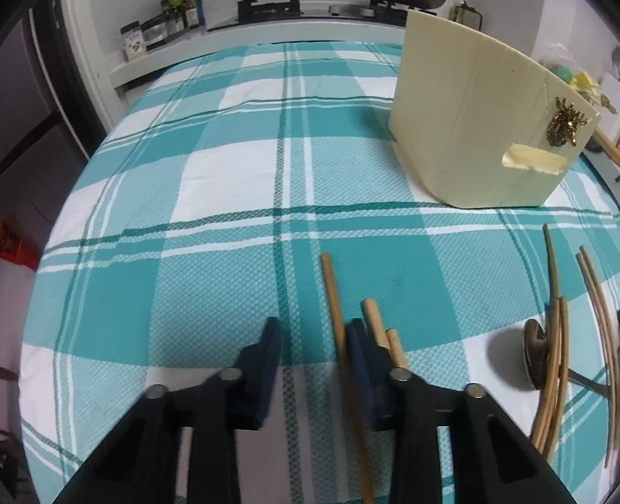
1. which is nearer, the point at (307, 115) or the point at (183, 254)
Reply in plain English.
Between the point at (307, 115) and the point at (183, 254), the lens is nearest to the point at (183, 254).
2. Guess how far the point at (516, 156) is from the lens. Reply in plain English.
The picture puts the point at (516, 156) at a depth of 0.122 m.
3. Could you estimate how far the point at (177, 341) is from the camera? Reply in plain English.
The depth of the point at (177, 341) is 0.118 m.
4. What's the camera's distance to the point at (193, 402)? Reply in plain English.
The point at (193, 402) is at a depth of 0.068 m.
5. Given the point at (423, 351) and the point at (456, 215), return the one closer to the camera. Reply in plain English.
In the depth comparison of the point at (423, 351) and the point at (456, 215), the closer one is the point at (423, 351).
